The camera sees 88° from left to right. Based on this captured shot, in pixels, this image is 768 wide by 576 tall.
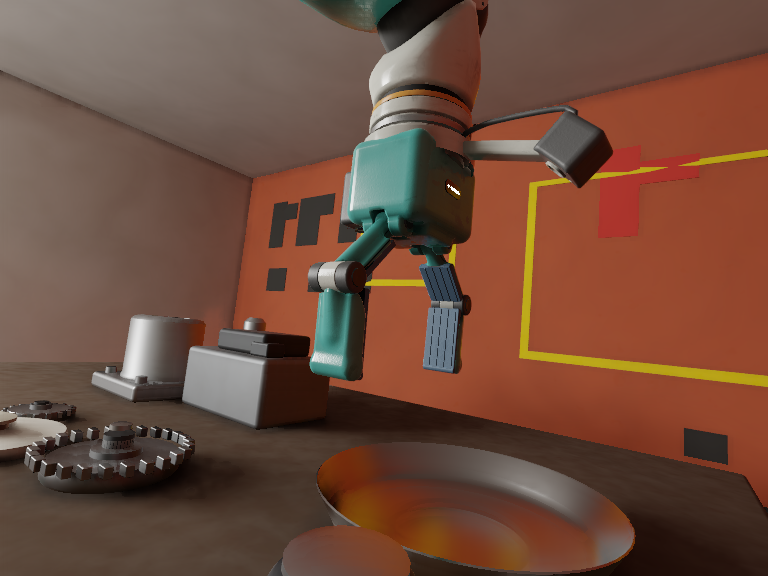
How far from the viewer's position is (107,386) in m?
1.00

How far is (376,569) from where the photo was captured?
0.22m

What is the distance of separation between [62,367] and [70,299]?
2.559 feet

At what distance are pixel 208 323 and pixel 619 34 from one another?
7.941 feet

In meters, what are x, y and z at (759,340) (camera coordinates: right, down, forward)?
(1.064, 0.149, 1.135)

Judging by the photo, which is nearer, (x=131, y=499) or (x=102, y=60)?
(x=131, y=499)

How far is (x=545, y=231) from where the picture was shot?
1529 millimetres

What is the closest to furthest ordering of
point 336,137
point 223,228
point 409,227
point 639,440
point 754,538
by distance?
1. point 409,227
2. point 754,538
3. point 639,440
4. point 336,137
5. point 223,228

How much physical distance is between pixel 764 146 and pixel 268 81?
1700 mm

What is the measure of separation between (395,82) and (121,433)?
567 mm

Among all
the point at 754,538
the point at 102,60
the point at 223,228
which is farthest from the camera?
the point at 223,228

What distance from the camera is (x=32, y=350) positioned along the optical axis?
181.2 cm

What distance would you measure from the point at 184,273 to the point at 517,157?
2.49 m

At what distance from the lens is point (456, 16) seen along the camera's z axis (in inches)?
8.81

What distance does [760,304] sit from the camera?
114.4cm

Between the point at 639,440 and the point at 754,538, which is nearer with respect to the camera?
the point at 754,538

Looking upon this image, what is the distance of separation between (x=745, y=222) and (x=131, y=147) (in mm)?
2651

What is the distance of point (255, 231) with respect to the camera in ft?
8.63

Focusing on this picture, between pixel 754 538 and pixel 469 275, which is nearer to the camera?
pixel 754 538

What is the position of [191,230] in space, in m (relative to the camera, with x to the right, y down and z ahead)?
(-1.152, -0.344, 2.395)

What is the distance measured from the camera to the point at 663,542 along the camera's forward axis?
48.1 cm

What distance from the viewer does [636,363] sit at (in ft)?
4.25

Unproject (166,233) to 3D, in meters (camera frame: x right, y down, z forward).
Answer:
(-1.238, -0.310, 2.279)
